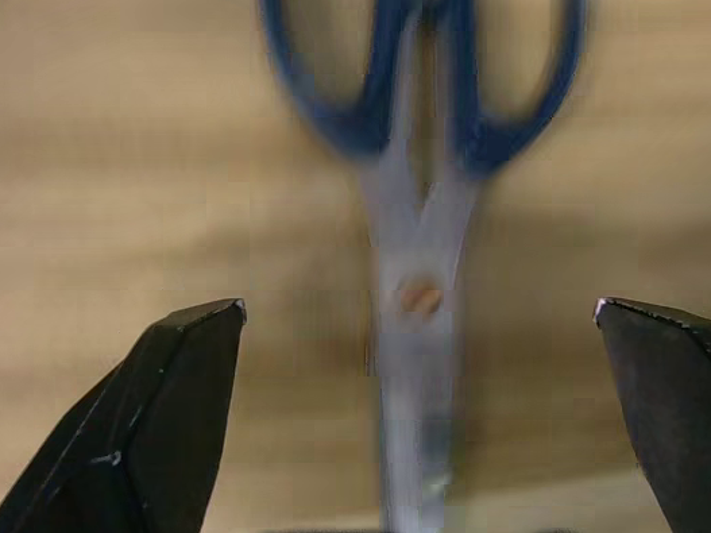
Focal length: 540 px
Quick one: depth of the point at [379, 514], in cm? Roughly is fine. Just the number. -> 12
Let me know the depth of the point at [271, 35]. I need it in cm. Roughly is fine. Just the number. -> 11
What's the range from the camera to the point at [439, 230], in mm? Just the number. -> 113
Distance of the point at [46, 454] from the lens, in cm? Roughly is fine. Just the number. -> 6
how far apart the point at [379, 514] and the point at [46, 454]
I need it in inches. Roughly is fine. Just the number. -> 3
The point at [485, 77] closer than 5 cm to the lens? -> no
